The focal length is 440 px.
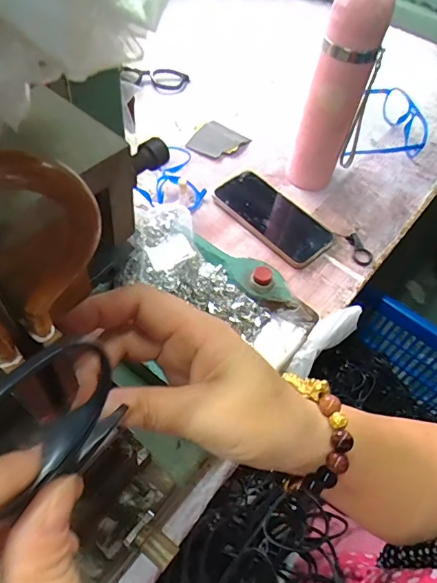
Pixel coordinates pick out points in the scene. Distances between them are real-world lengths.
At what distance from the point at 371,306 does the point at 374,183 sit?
0.379 m

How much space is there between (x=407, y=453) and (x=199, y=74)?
1.209 m

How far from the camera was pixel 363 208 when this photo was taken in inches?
24.75

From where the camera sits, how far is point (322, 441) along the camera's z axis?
0.777 ft

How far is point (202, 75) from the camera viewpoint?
1244mm

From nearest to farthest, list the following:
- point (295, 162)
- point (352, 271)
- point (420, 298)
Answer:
point (352, 271) → point (295, 162) → point (420, 298)

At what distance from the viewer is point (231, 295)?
1.386 ft

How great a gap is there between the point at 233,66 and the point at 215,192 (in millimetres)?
800

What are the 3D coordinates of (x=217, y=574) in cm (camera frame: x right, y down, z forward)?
(-0.1, 26.6, 40.9)

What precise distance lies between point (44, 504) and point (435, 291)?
163.6 centimetres

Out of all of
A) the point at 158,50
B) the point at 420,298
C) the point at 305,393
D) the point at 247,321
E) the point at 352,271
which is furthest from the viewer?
the point at 420,298

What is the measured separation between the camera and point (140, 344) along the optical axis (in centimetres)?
23.2

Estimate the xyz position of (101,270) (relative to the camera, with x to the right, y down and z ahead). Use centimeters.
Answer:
(-10.0, -1.8, 37.6)

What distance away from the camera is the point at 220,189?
1.975 ft

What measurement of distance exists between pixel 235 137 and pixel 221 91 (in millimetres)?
646

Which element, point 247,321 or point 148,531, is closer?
point 148,531

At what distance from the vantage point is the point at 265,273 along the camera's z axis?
1.406 ft

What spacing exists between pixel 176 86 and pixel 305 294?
44.3cm

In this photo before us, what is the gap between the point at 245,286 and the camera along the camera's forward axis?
0.435m

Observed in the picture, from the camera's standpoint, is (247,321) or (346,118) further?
(346,118)

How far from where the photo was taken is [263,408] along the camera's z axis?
0.703ft

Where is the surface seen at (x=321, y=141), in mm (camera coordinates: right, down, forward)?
(133, -194, 584)
